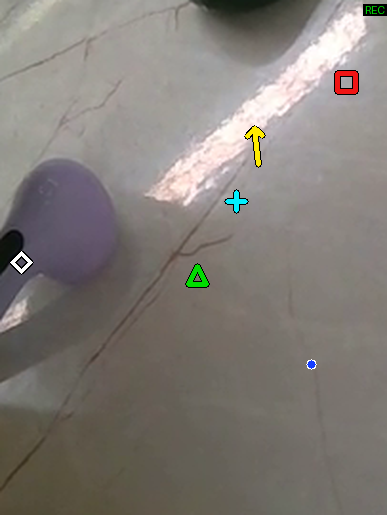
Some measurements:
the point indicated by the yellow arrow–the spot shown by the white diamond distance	0.04 m
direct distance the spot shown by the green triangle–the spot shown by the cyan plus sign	0.01 m
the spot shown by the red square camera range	0.10 m
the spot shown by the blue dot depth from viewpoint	0.09 m
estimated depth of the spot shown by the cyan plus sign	0.10 m
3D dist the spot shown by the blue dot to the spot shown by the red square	0.04 m
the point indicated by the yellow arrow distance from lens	0.10 m
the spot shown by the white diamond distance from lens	0.09 m
